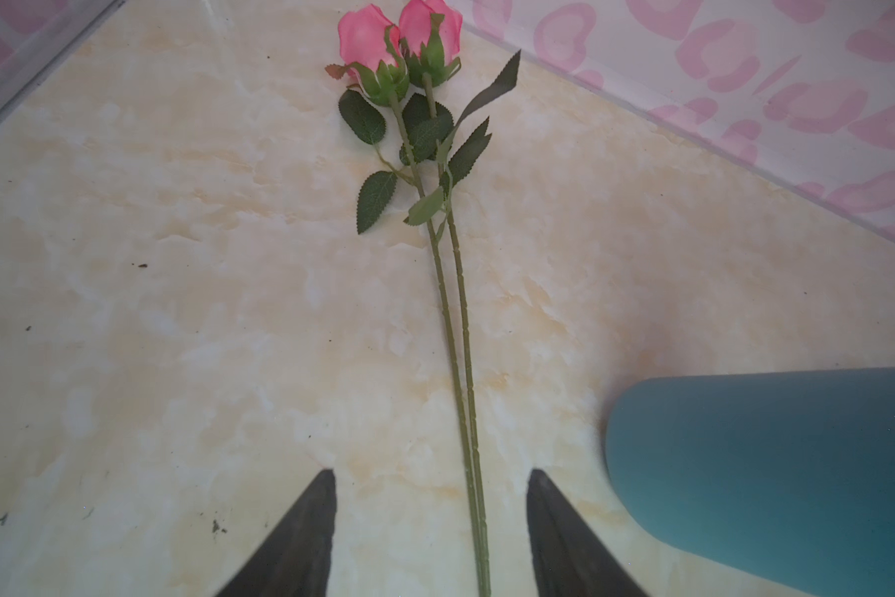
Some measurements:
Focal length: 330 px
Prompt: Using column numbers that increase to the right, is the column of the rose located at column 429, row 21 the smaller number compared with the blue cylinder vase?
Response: Yes

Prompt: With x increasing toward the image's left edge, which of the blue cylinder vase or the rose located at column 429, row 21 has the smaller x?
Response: The blue cylinder vase

